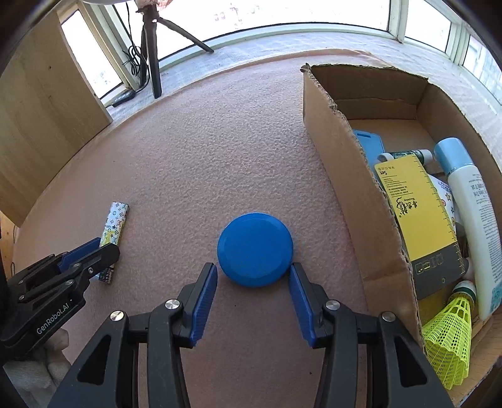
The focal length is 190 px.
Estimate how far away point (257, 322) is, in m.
0.12
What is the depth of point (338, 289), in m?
0.12
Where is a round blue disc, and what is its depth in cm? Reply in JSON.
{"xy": [255, 245], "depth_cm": 11.7}
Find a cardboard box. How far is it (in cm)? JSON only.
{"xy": [389, 102], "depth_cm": 13.9}
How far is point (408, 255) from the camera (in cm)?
8.3
